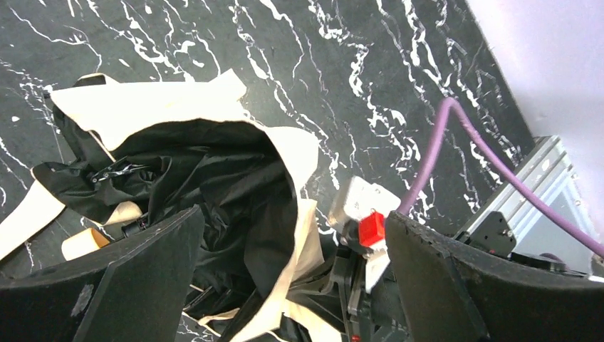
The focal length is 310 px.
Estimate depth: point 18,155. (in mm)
Depth: 264 millimetres.
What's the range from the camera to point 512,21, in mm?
I'd say 450 millimetres.
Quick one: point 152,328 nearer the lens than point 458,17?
Yes
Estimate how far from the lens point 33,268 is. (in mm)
The depth is 266 millimetres.
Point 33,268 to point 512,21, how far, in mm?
658 millimetres or so.
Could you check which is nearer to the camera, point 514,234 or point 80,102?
Point 80,102 is the nearer one.
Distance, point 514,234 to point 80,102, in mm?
Around 593 millimetres, point to point.
